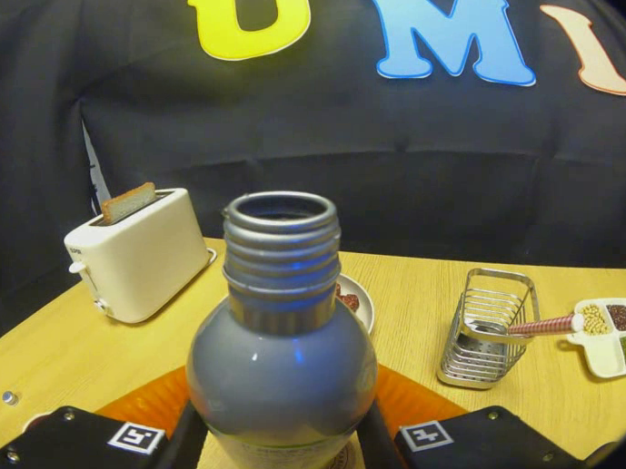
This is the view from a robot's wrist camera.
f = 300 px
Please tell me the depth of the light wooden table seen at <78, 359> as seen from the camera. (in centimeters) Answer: It's 29.6 cm away.
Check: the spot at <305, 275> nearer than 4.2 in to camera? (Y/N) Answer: Y.
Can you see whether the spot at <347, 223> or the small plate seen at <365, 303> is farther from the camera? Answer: The spot at <347, 223>, by depth.
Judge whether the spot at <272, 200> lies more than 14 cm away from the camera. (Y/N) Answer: N.
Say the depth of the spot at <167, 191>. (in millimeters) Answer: 469 mm or so.
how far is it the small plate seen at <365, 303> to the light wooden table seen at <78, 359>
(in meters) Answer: It comes to 0.429 m.
